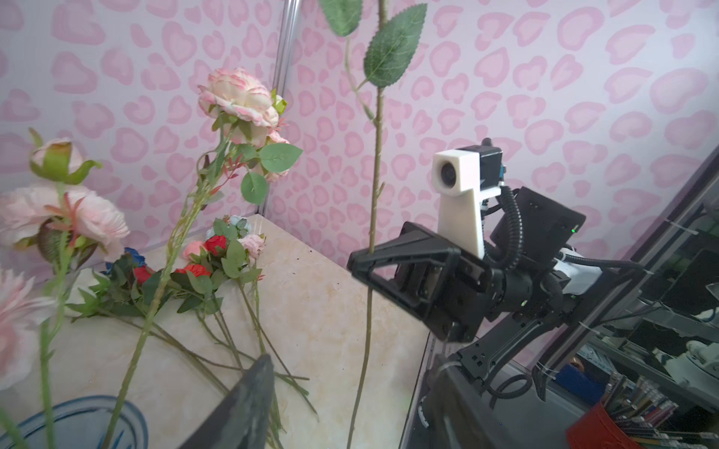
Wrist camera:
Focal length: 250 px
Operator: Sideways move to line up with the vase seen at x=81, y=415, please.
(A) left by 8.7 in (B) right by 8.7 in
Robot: A
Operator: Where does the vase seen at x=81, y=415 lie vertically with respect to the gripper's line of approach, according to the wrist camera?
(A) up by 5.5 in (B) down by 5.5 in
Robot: B
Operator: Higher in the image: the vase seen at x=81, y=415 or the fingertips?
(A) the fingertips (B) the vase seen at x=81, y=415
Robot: A
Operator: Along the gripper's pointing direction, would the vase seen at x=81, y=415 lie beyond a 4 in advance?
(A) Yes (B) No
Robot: B
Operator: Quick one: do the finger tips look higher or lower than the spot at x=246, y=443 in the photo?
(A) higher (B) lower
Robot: A
